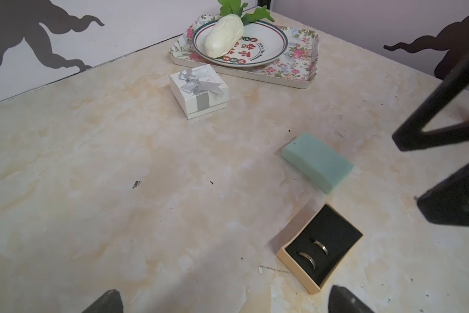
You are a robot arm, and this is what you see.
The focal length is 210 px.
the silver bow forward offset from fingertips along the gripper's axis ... 293 mm
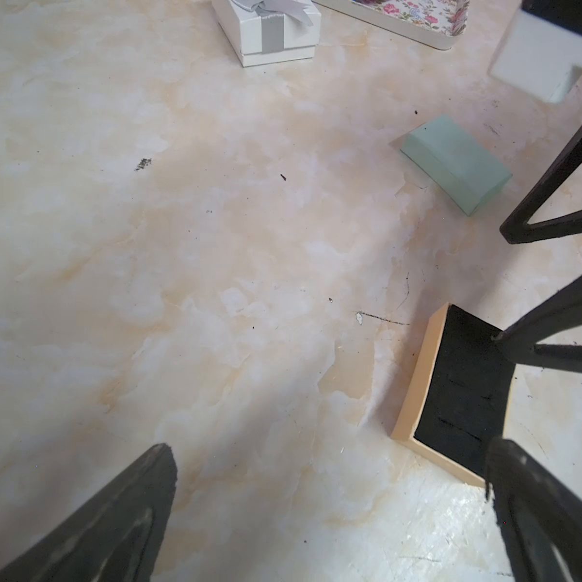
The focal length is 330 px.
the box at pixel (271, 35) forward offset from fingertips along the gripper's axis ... 278 mm
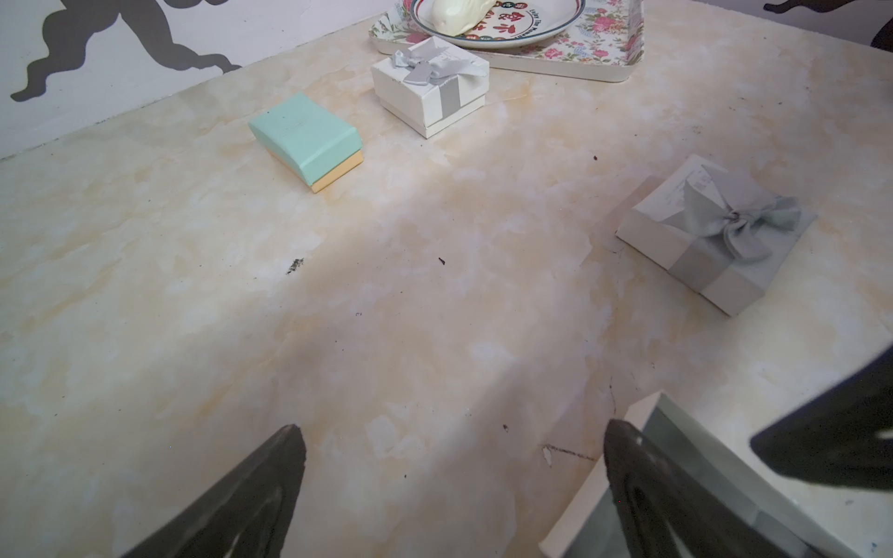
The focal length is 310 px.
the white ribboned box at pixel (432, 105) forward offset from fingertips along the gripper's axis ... 222 mm
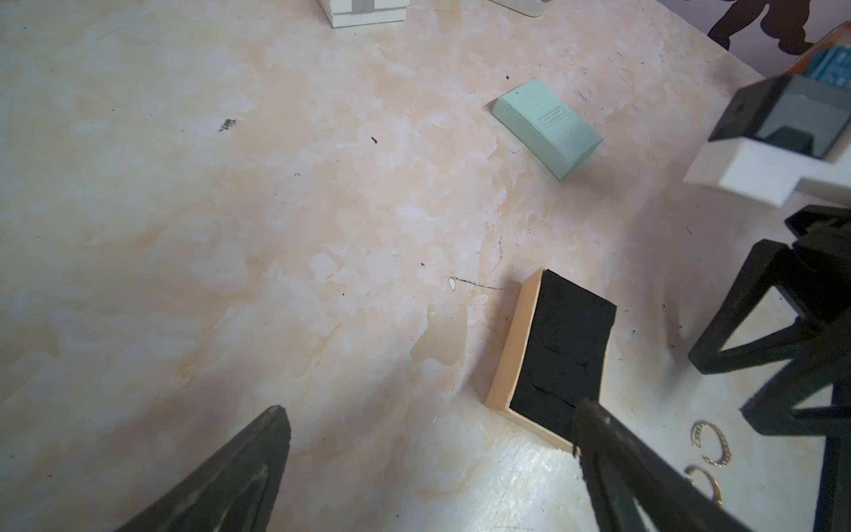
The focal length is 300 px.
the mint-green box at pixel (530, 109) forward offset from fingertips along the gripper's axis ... 205 mm
